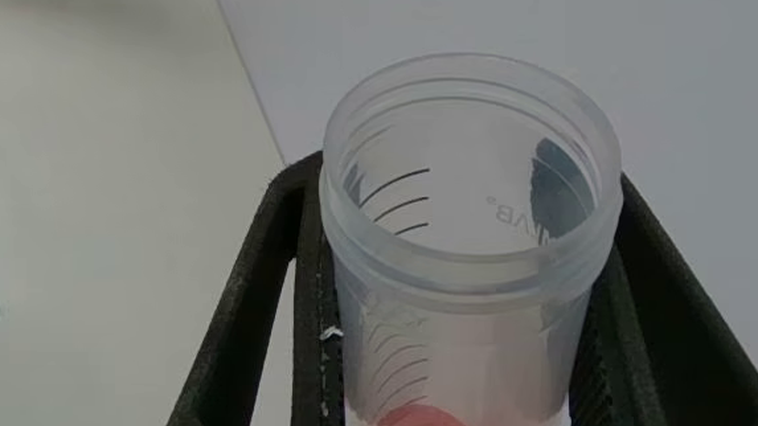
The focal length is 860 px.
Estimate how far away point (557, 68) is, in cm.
35.9
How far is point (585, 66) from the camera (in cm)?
35.1
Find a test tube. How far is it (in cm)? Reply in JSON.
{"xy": [471, 160], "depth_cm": 12.3}
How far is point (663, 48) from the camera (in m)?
0.330
